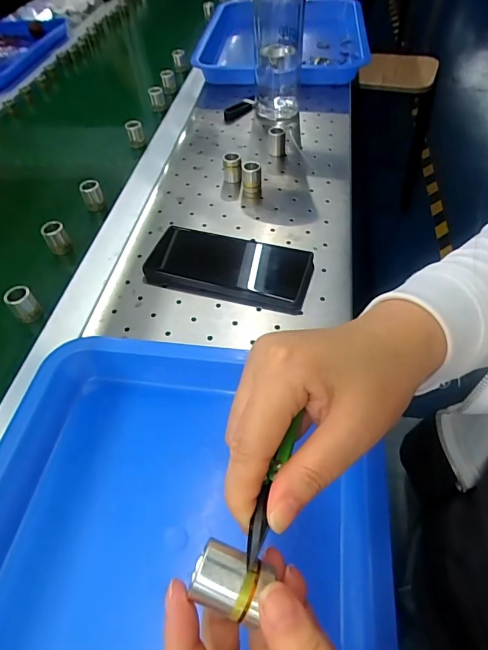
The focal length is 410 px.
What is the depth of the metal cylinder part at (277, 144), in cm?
56.0
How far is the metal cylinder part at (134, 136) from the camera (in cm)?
60.6
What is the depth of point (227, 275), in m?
0.414
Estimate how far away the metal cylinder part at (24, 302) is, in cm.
40.4
